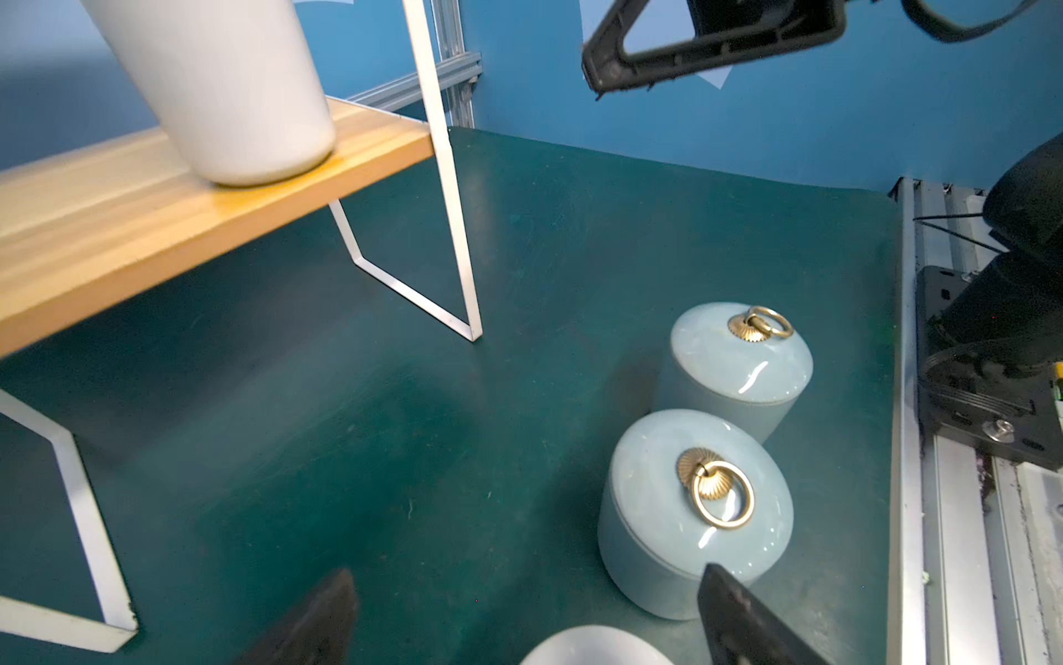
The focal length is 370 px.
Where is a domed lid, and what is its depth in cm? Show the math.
Position in the image: (743, 354)
Edges: (733, 398), (749, 307)
Size in the image = √((749 − 733)² + (398 − 307)²) = 92 px
True size ≈ 4.7 cm
Distance = focal length × true size ÷ size in the image = 370 × 4.7 ÷ 92 = 18.9 cm
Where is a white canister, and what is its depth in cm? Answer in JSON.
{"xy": [216, 61], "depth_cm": 14.1}
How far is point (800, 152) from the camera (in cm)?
49.3
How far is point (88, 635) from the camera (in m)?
0.187
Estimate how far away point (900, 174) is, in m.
0.452
